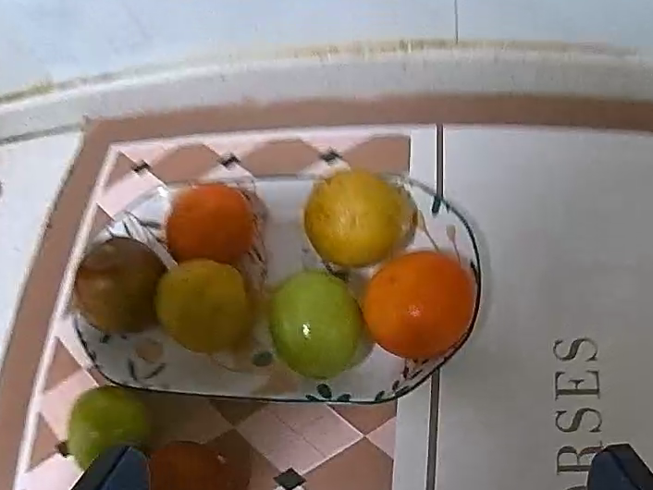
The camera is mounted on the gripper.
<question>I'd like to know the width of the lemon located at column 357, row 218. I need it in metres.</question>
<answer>0.062 m</answer>
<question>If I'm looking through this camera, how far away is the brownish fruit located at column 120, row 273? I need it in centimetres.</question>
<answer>32.8 cm</answer>
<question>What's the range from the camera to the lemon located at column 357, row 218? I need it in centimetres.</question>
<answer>32.6 cm</answer>
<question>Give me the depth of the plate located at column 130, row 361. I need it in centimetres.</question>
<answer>35.4 cm</answer>
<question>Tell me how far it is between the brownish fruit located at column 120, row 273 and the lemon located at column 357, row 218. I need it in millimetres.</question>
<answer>149 mm</answer>
